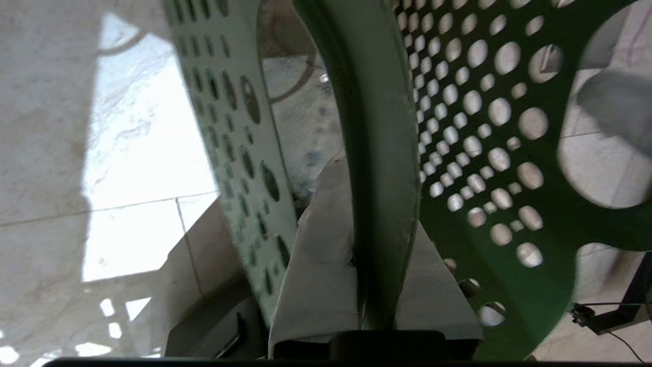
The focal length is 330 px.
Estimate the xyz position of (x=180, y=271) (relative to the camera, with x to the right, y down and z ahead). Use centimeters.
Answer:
(-23.7, 13.5, 53.4)

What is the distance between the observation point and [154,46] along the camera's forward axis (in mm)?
391

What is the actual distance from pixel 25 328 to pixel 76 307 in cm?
6.8

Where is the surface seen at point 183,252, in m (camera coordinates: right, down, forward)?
(-0.226, 0.100, 0.521)

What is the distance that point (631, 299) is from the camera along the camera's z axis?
2.687 ft

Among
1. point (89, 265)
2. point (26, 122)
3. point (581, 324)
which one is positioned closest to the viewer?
point (26, 122)

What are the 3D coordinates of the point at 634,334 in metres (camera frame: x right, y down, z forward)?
(0.928, 0.434, 0.975)

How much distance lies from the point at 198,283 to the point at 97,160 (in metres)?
0.25

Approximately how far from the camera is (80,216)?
1.452ft

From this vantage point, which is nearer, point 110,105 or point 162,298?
point 110,105

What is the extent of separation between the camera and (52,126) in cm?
38.6

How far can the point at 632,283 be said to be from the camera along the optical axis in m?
0.81

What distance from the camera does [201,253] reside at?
53.4cm

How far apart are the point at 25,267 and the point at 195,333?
24.5 centimetres

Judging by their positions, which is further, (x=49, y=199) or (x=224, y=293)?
(x=224, y=293)

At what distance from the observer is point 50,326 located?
494 mm

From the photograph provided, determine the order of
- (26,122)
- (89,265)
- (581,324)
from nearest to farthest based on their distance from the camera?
(26,122) < (89,265) < (581,324)

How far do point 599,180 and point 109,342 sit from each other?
1078mm

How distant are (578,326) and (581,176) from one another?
0.46 m

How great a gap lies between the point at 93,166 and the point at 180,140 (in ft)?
0.36

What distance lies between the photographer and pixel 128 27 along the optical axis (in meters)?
0.37

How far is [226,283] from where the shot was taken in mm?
570

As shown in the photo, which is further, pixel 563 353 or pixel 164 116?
pixel 563 353
